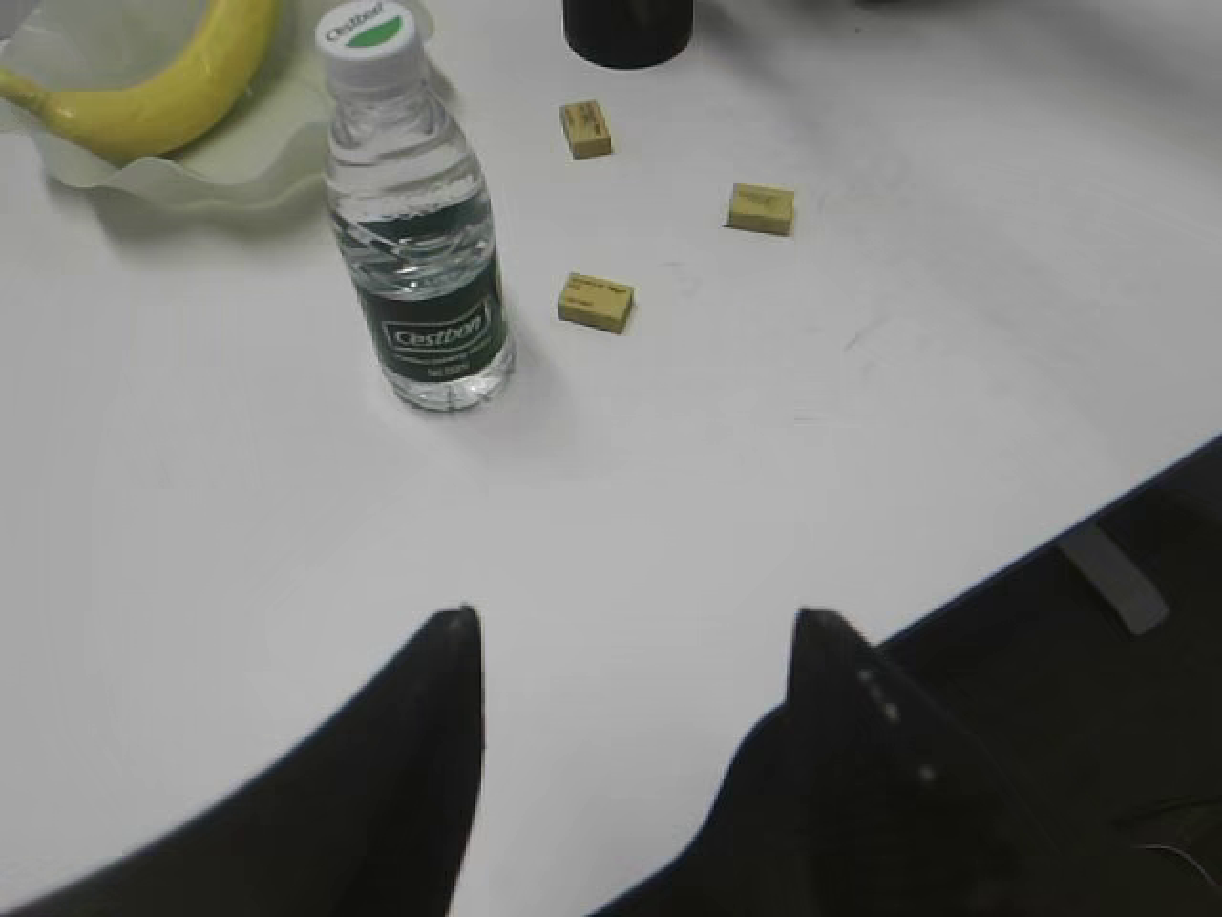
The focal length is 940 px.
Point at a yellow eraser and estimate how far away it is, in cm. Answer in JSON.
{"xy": [600, 304], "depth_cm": 43.5}
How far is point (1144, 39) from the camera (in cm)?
55.7
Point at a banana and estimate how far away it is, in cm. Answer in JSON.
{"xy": [155, 115], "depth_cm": 48.3}
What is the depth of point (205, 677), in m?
0.35
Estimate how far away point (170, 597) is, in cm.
36.7
